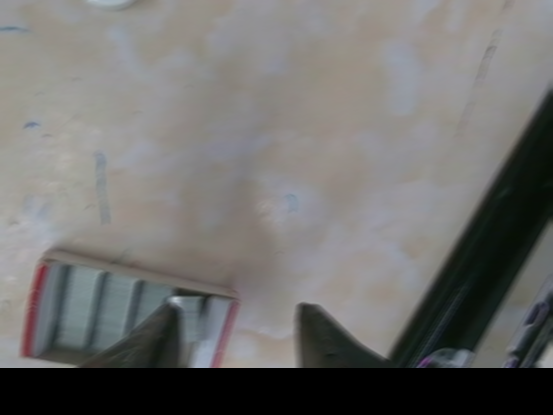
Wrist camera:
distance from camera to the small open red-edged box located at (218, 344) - 18.6 cm
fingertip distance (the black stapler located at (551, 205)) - 12.0 cm
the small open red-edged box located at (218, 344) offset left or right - Left 1.0 cm
